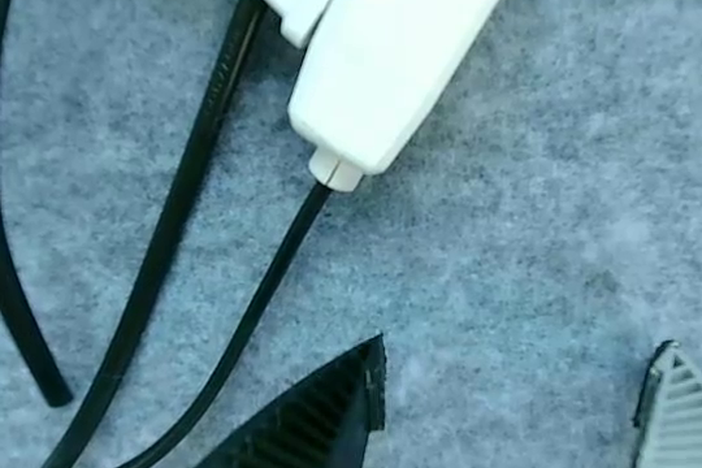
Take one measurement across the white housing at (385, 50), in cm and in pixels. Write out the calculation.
Physical size ≈ 2.1 cm
Edges: (324, 12), (445, 87)
Apparent size = sqrt((445 - 324)^2 + (87 - 12)^2) = 142 px
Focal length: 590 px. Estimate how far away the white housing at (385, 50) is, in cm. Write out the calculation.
Depth = focal length * physical size / apparent size = 590 * 2.1 / 142 = 8.7 cm
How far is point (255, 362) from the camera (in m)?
0.127
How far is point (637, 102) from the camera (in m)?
0.113
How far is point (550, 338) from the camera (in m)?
0.122
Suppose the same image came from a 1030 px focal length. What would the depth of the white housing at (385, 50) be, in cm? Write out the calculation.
Depth = focal length * physical size / apparent size = 1030 * 2.1 / 142 = 15.2 cm
